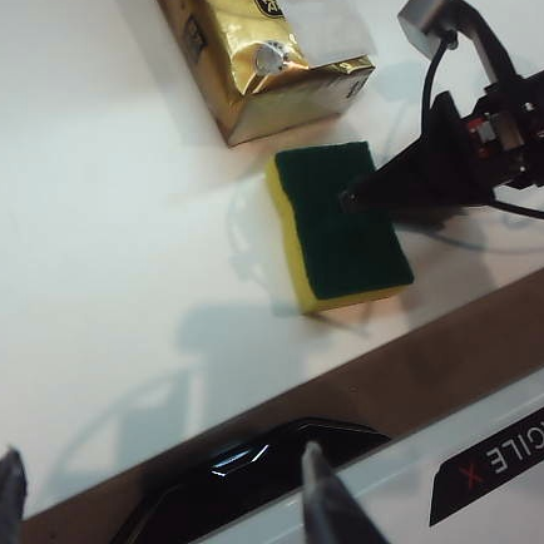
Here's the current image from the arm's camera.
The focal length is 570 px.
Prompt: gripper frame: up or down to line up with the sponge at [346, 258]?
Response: down

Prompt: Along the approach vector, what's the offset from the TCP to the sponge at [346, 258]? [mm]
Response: 242

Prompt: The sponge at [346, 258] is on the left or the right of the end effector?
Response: right

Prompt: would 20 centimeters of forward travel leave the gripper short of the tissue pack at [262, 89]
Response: yes

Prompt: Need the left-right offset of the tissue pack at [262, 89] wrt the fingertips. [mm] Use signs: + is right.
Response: 34

